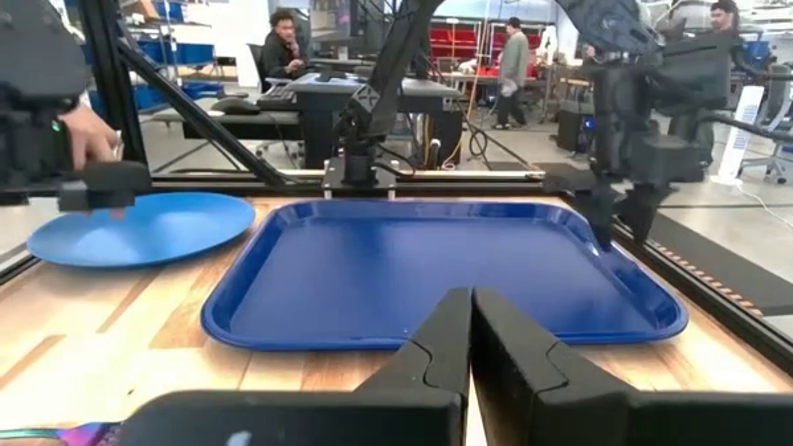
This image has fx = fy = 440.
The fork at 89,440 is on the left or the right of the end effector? left
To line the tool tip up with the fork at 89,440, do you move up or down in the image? down
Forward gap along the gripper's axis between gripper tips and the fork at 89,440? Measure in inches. 4.5
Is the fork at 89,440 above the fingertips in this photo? no
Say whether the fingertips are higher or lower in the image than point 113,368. higher
